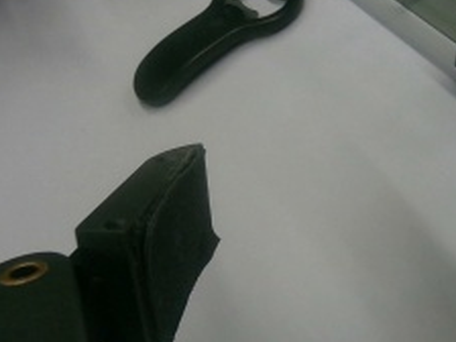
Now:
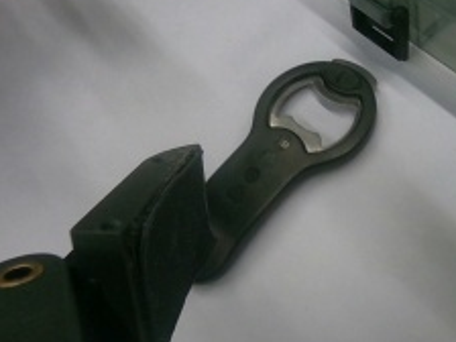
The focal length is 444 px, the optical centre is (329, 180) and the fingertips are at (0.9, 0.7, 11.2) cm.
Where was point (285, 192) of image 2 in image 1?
[228, 49]
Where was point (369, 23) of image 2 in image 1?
out of view
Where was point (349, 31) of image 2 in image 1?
out of view
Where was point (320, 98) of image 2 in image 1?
out of view
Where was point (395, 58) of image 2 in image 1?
out of view
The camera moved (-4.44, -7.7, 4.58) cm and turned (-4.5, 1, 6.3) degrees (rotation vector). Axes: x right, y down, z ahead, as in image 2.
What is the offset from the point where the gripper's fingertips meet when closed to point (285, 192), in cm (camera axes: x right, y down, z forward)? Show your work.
Match in image 1: (228, 49)
Lens distortion: small
Corrected for the turn = (228, 49) rotated by (4.5, -1, -6.3) degrees = (201, 22)
Shift in y = 22 - 192 = -170 px
Pixels from centre = 22 - 180 = -158 px
Depth = (focal length × move down - pixels from centre × move ahead) / shift = (444 × (-7.7) - (-158) × 4.58) / (-170) = (-3418.8 - (-723.64)) / (-170) = -2695.16 / (-170) = 15.9 cm
Right of the camera = (x - centre x) × depth / focal length = (285 - 329) × 15.9 / 444 = -1.6 cm
Down from the camera = (y - centre y) × depth / focal length = (192 - 180) × 15.9 / 444 = 0.4 cm
From the fingertips = (right, down, depth) - fingertips = (-1.6, 0.4, 15.9) - (0.9, 0.7, 11.2) = (-2.5, -0.3, 4.7) cm
Would the fingertips close on that exact spot? no
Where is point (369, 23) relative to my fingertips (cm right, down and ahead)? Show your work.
Match in image 1: out of view, so can't triangulate
Depth ≈ 16.5 cm
Right of the camera = (x - centre x) × depth / focal length = (369 - 329) × 16.5 / 444 = 1.5 cm
Down from the camera = (y - centre y) × depth / focal length = (23 - 180) × 16.5 / 444 = -5.8 cm
From the fingertips = (right, down, depth) - fingertips = (1.5, -5.8, 16.5) - (0.9, 0.7, 11.2) = (0.6, -6.5, 5.3) cm
Would the fingertips close on that exact spot? no
